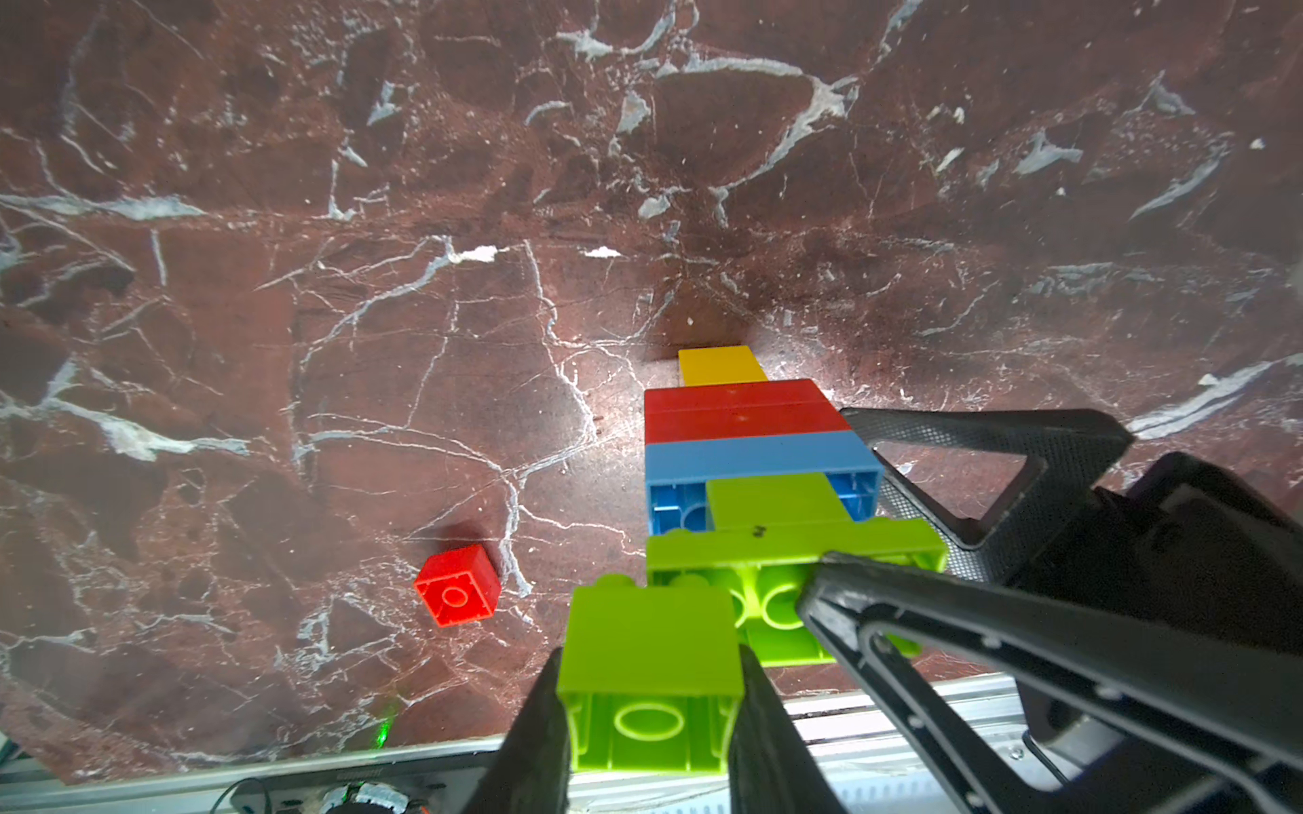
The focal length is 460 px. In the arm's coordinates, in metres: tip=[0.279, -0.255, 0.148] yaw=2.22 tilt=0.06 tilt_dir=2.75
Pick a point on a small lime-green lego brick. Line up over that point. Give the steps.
Small lime-green lego brick: at (649, 682)
Going straight down, the gripper lands at: (651, 664)
Gap right in the picture ≈ -0.001 m
Gap up in the picture ≈ 0.014 m (measured parallel to the ground, though from here the point appears below the landing spot)
Picture right, in the arm's axes = (cos(yaw), sin(yaw)) = (cos(2.22), sin(2.22)) = (-0.605, 0.797)
Picture up, in the arm's axes = (-sin(yaw), cos(yaw)) = (-0.797, -0.605)
Move = gap right · picture right + gap up · picture up = -0.001 · (-0.605, 0.797) + 0.014 · (-0.797, -0.605) = (-0.011, -0.009) m
New position = tip + move = (0.279, -0.255) + (-0.011, -0.009) = (0.268, -0.264) m
Length of the move = √((-0.011)² + (-0.009)²) = 0.014 m
Lined up before moving (within 0.02 m)? 0.014 < 0.02, so yes
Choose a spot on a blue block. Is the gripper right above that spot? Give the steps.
Blue block: at (685, 464)
Going straight down, the gripper lands at: (651, 664)
Gap right in the picture ≈ 0.011 m
Gap up in the picture ≈ 0.018 m
Picture right, in the arm's axes = (cos(yaw), sin(yaw)) = (cos(2.22), sin(2.22)) = (-0.605, 0.797)
Picture up, in the arm's axes = (-sin(yaw), cos(yaw)) = (-0.797, -0.605)
Move = gap right · picture right + gap up · picture up = 0.011 · (-0.605, 0.797) + 0.018 · (-0.797, -0.605) = (-0.021, -0.002) m
New position = tip + move = (0.279, -0.255) + (-0.021, -0.002) = (0.258, -0.257) m
Length of the move = √((-0.021)² + (-0.002)²) = 0.021 m
Lined up (within 0.02 m)? 0.021 ≥ 0.02, so no
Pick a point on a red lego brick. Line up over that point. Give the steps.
Red lego brick: at (459, 586)
Going straight down, the gripper lands at: (651, 664)
Gap right in the picture ≈ -0.095 m
Gap up in the picture ≈ -0.096 m (measured parallel to the ground, though from here the point appears above the landing spot)
Picture right, in the arm's axes = (cos(yaw), sin(yaw)) = (cos(2.22), sin(2.22)) = (-0.605, 0.797)
Picture up, in the arm's axes = (-sin(yaw), cos(yaw)) = (-0.797, -0.605)
Move = gap right · picture right + gap up · picture up = -0.095 · (-0.605, 0.797) + (-0.096) · (-0.797, -0.605) = (0.134, -0.018) m
New position = tip + move = (0.279, -0.255) + (0.134, -0.018) = (0.413, -0.273) m
Length of the move = √(0.134² + (-0.018)²) = 0.135 m
Lined up before moving (within 0.02 m)? 0.135 ≥ 0.02, so no
